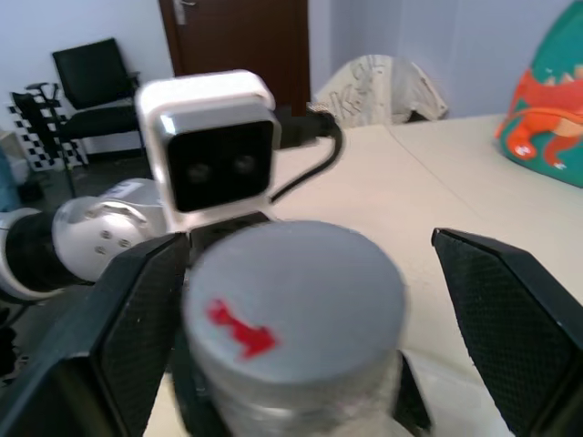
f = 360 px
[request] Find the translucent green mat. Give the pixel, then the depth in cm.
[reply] This image doesn't seem to have a translucent green mat in it.
